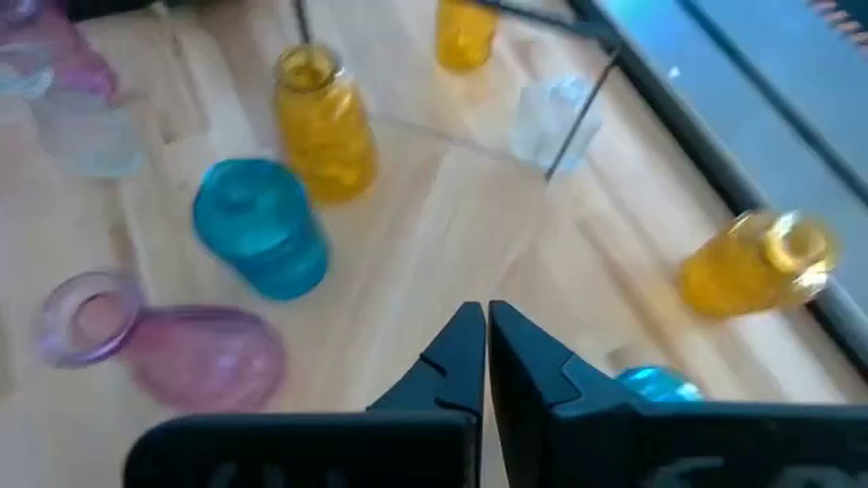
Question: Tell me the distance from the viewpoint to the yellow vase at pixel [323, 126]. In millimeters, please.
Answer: 266 mm

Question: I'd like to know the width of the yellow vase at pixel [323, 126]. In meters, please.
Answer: 0.056 m

